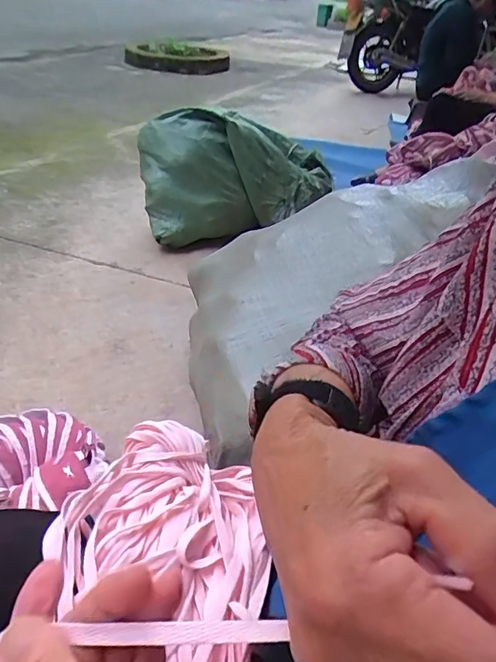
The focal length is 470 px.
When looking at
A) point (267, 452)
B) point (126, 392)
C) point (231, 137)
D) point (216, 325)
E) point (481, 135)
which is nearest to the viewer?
point (267, 452)

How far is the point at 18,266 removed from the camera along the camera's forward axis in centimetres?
152.5

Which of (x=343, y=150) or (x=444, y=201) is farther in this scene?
(x=343, y=150)

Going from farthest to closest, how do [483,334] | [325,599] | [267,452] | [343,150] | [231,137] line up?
[343,150] → [231,137] → [483,334] → [267,452] → [325,599]

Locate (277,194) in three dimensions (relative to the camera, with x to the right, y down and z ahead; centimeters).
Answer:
(10.7, -48.7, 168.8)

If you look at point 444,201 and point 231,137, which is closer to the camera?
point 444,201

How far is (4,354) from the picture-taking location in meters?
1.17

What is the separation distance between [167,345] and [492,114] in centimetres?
158.6

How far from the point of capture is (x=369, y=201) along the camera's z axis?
99.5 cm

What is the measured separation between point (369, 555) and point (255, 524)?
0.810 feet

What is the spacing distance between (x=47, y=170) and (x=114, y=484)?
2599 mm

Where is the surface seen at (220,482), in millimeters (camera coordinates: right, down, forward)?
(-22, 124, 386)

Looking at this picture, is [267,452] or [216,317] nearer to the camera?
[267,452]

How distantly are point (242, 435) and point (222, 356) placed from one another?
0.14 metres

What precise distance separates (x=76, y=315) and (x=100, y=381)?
0.30 m

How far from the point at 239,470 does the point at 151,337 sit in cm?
86.3

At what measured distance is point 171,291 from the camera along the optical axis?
4.769 ft

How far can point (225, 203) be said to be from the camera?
167.0 centimetres

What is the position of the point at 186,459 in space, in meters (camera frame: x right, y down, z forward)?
(-0.050, 0.104, 0.382)

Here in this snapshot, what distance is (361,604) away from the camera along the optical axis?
0.413 feet

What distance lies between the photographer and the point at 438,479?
0.501ft

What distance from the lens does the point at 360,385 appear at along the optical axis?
0.29m

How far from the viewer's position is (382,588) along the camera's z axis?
128 mm
